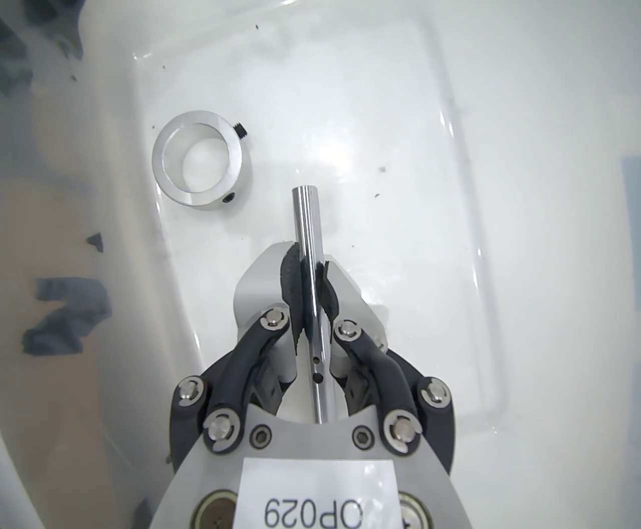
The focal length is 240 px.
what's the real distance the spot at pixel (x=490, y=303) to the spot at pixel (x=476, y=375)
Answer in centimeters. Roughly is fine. 4 centimeters
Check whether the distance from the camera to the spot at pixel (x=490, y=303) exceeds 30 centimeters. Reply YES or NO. NO
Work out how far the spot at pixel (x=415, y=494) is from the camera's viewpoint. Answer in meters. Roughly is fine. 0.05 meters
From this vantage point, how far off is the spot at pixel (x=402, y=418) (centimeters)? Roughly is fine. 6 centimeters
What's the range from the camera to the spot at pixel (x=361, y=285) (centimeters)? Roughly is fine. 13 centimeters
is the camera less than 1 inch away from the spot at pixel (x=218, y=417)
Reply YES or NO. NO
